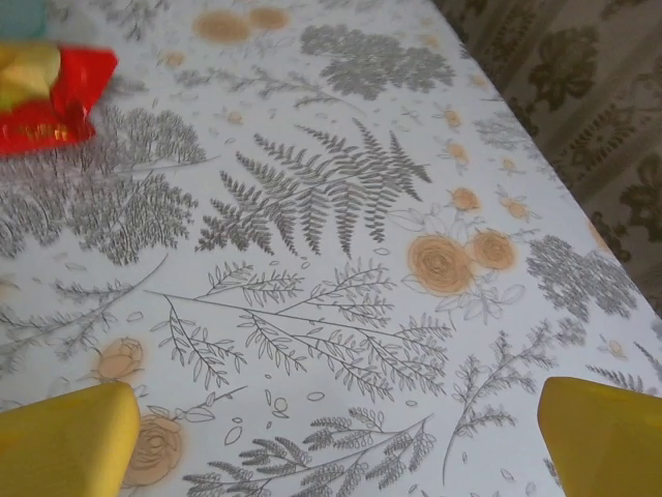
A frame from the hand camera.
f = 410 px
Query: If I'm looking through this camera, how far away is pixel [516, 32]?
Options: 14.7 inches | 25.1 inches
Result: 14.7 inches
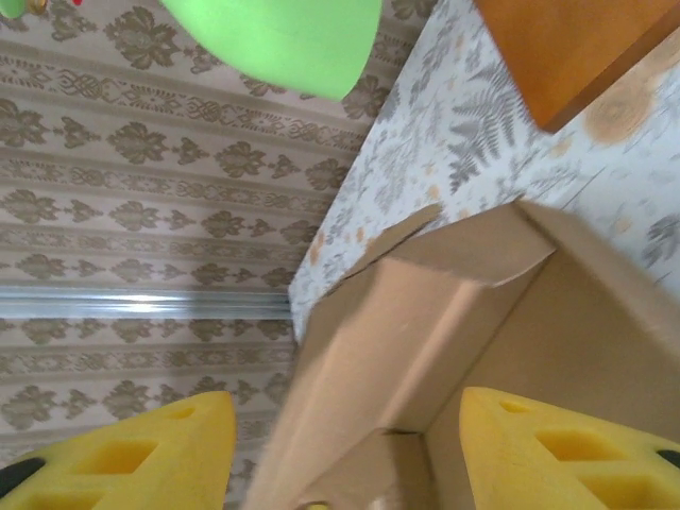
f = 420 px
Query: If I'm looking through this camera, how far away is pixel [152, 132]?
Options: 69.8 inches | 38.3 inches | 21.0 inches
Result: 21.0 inches
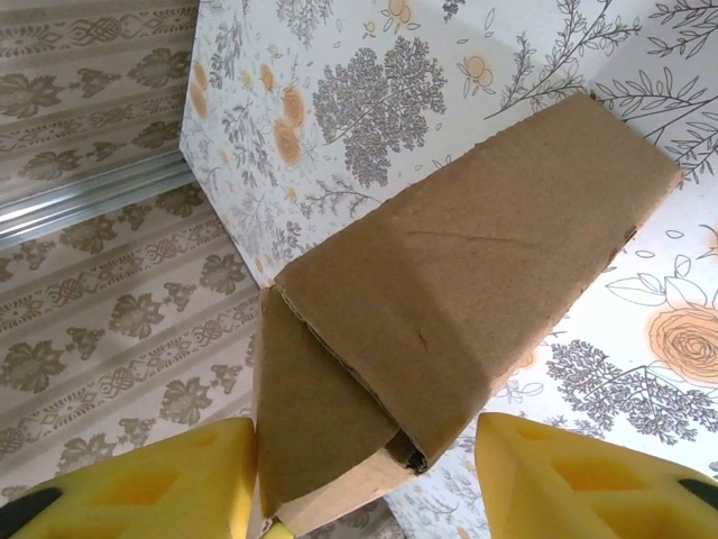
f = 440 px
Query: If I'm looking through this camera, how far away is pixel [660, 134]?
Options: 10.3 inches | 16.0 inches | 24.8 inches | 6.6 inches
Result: 6.6 inches
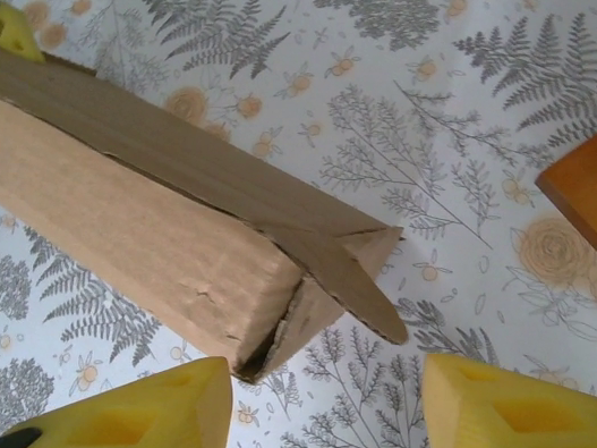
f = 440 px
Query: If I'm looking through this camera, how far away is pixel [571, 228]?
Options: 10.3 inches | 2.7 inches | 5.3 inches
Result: 10.3 inches
